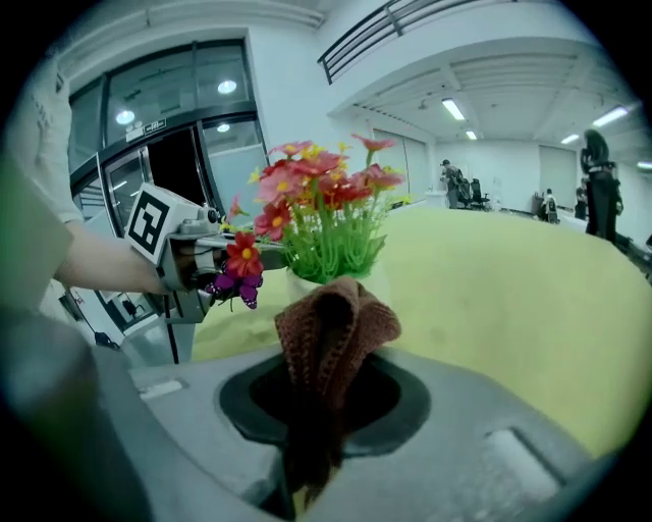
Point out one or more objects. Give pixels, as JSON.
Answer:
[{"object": "white flower pot", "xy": [295, 284]}, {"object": "hall", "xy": [596, 183]}, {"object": "brown knitted cloth", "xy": [334, 323]}]

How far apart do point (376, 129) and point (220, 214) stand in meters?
3.78

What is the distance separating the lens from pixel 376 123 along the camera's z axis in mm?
2755

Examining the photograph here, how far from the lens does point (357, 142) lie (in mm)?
2638

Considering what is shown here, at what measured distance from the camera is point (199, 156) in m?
1.57

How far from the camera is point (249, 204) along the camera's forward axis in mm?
2244

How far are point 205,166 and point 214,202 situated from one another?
21.57 inches

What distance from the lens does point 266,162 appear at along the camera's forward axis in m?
2.19

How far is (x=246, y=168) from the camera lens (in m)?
2.05

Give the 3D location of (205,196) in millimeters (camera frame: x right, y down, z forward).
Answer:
(-1790, -964, 1797)

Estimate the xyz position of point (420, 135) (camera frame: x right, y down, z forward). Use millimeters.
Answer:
(2975, -4108, 3682)

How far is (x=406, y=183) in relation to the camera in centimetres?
406.1

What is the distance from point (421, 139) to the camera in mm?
3758
